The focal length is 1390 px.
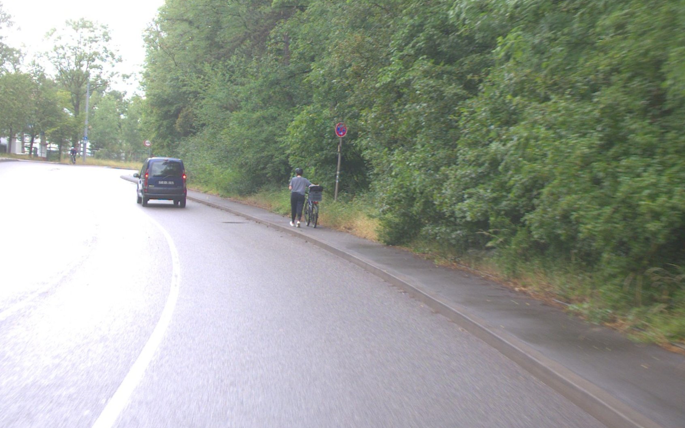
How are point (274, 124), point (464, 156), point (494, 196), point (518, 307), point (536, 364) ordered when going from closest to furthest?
point (536, 364)
point (518, 307)
point (494, 196)
point (464, 156)
point (274, 124)

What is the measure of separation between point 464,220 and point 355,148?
1719cm

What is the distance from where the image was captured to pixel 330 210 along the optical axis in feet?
121

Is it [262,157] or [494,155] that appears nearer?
[494,155]

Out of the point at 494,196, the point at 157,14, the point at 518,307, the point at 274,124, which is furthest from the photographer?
the point at 157,14

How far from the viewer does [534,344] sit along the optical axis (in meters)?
12.1

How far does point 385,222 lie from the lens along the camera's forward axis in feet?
106

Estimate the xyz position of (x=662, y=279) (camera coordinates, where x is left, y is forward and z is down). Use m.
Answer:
(-3.31, 14.45, 0.67)

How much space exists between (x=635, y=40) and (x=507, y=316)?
3.07m

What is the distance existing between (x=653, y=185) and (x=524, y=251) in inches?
256

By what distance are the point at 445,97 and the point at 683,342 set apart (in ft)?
43.7

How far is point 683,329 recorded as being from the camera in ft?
40.6

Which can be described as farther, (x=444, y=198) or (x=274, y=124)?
(x=274, y=124)

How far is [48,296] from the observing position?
58.4 feet

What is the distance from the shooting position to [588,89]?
16123 millimetres

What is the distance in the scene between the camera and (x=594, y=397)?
9584 millimetres

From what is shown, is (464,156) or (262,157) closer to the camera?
(464,156)

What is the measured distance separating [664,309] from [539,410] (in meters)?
4.69

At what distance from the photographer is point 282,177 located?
185 feet

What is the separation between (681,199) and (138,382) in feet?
16.7

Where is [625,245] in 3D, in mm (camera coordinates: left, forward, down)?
(-2983, 14741, 334)

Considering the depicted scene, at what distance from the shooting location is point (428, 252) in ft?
84.0

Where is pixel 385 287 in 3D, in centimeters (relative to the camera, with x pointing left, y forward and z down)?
(-59, 1930, 102)
